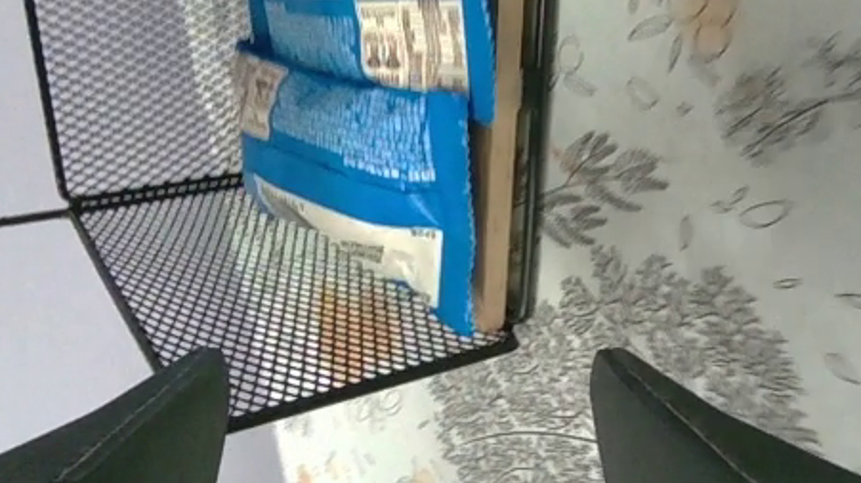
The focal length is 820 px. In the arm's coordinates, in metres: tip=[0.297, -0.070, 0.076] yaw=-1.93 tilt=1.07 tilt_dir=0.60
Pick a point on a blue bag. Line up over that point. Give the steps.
Blue bag: at (352, 147)
Going straight down, the gripper lands at: (663, 281)
Gap right in the picture ≈ -0.082 m
Gap up in the picture ≈ 0.019 m
Picture right, in the arm's axes = (cos(yaw), sin(yaw)) = (cos(-1.93), sin(-1.93)) = (-0.352, -0.936)
Picture up, in the arm's axes = (-sin(yaw), cos(yaw)) = (0.936, -0.352)
Move = gap right × picture right + gap up × picture up = -0.082 × (-0.352, -0.936) + 0.019 × (0.936, -0.352) = (0.047, 0.070) m
Goal = tip + move = (0.297, -0.070) + (0.047, 0.070) = (0.344, 0.000) m
Distance to move = √(0.047² + 0.070²) = 0.084 m
Already lined up (within 0.02 m)? 0.084 ≥ 0.02, so no
